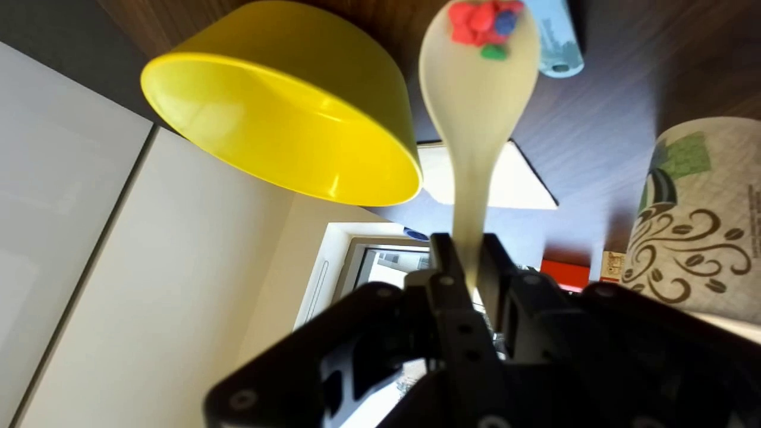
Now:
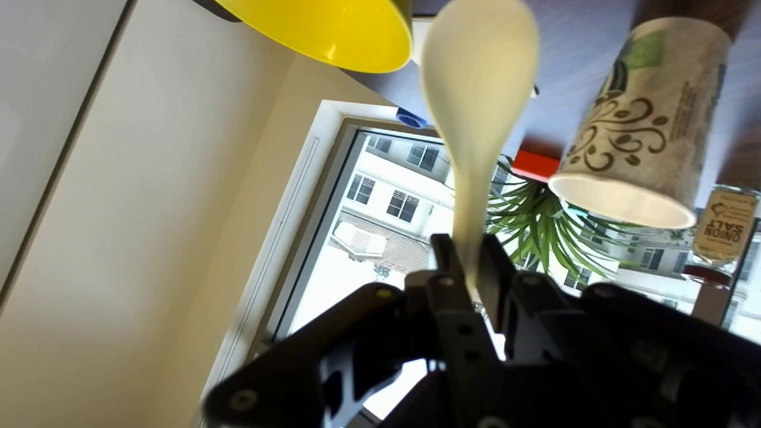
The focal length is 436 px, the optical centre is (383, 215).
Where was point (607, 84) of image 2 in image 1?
[649, 196]
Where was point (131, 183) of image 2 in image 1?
[137, 328]
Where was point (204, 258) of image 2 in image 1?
hidden
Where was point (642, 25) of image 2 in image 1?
[671, 129]
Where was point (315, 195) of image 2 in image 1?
hidden
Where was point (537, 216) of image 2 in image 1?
hidden
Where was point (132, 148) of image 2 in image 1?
[139, 292]
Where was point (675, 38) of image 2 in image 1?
[717, 139]
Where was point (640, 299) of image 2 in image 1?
on the gripper
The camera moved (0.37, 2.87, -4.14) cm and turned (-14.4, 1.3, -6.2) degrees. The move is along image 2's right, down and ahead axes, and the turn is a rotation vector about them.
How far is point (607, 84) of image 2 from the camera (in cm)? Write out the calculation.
In image 1: (649, 196)
Lens distortion: small
Corrected for the turn = (649, 196) rotated by (14.4, -1.3, 6.2) degrees = (651, 114)
Shift in x = 651 − 607 = 44 px
Pixels from centre = 651 − 383 = 268 px
Depth = (focal length × move right − pixels from centre × move ahead) ÷ shift = (436 × 0.37 − 268 × (-4.14)) ÷ 44 = (161.32 − (-1109.52)) ÷ 44 = 1270.84 ÷ 44 = 28.9 cm
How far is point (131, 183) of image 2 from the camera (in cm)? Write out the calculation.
In image 1: (137, 328)
Lens distortion: small
Corrected for the turn = (137, 328) rotated by (14.4, -1.3, 6.2) degrees = (125, 190)
Shift in y = 190 − 183 = 7 px, too small to triangulate
Depth ≈ 156.9 cm
